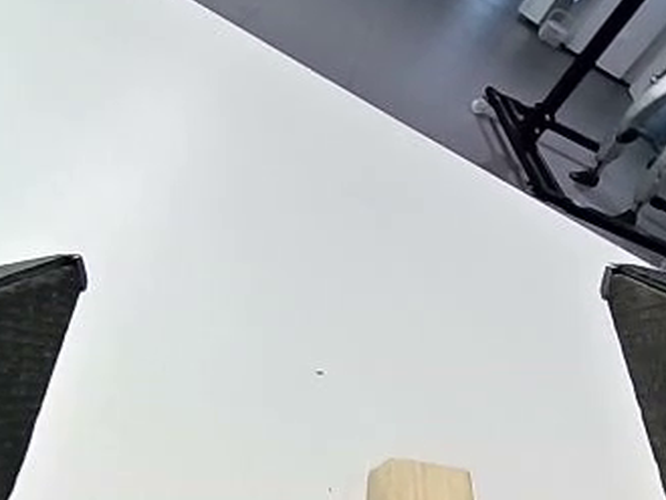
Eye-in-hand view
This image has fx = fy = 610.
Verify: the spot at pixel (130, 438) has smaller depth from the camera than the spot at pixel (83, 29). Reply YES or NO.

YES

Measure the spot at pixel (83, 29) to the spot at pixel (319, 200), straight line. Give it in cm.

17.8 cm

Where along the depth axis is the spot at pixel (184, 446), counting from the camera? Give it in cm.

21.3 cm

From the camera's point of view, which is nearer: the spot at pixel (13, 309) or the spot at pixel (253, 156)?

the spot at pixel (13, 309)

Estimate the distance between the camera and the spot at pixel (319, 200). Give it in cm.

36.3 cm

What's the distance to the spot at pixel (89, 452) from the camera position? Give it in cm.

19.8 cm

